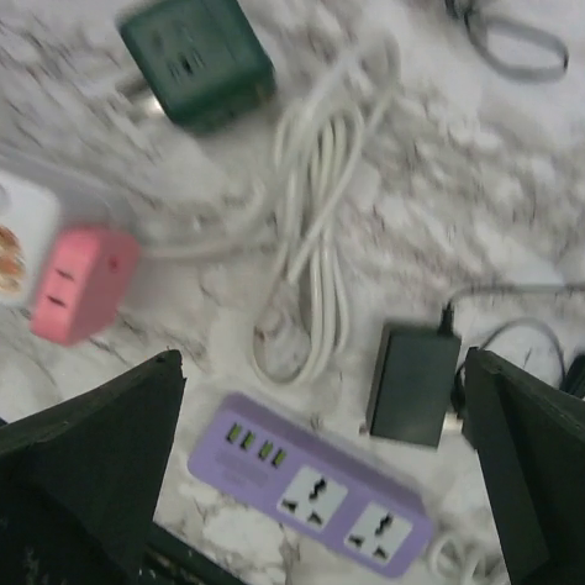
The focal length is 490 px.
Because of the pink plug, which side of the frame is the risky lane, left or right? left
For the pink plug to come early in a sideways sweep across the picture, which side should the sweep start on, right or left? left
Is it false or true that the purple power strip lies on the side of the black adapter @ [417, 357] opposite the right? true
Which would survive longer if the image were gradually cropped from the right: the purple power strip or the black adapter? the purple power strip
